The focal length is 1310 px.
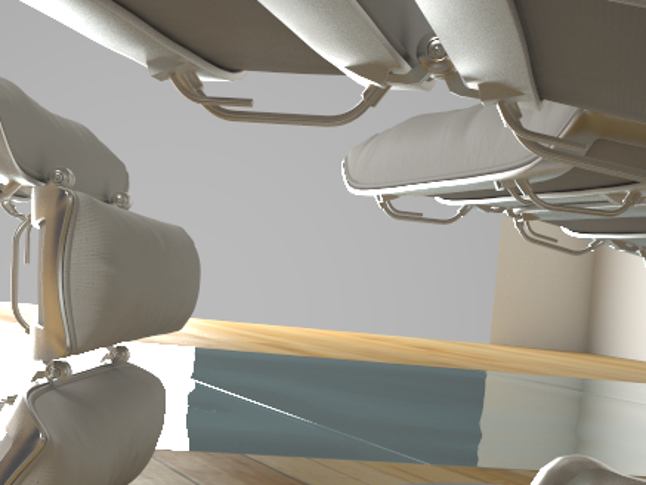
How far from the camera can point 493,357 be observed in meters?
6.03

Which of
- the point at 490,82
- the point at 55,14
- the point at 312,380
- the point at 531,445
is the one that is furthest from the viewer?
the point at 312,380

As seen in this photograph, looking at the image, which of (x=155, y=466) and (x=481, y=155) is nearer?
(x=481, y=155)

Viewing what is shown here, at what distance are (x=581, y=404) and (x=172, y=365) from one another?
1091 mm

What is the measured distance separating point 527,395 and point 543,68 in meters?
3.22

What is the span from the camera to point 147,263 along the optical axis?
3.39 ft

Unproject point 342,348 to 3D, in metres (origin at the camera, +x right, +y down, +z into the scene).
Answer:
(0.08, 0.43, 5.38)

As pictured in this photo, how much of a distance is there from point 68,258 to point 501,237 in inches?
276

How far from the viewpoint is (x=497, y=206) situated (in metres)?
1.39

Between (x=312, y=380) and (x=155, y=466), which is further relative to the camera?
(x=312, y=380)

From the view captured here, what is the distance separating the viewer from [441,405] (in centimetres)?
304

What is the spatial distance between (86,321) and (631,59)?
545 mm

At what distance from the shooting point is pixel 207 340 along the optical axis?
4865mm

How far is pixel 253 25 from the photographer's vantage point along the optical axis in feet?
1.80

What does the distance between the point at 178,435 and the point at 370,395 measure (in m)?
1.20

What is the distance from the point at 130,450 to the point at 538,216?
50 cm

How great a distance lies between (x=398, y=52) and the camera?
23.0 inches

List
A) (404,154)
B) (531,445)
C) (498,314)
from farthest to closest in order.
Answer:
1. (498,314)
2. (531,445)
3. (404,154)

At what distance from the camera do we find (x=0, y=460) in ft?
3.05

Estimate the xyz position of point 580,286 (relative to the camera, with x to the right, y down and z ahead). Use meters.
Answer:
(1.52, 0.26, 8.04)

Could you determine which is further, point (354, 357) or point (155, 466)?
point (354, 357)

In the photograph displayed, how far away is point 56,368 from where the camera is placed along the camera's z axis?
1.05 metres

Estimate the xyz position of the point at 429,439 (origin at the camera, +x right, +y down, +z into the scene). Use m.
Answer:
(0.18, 0.34, 2.29)
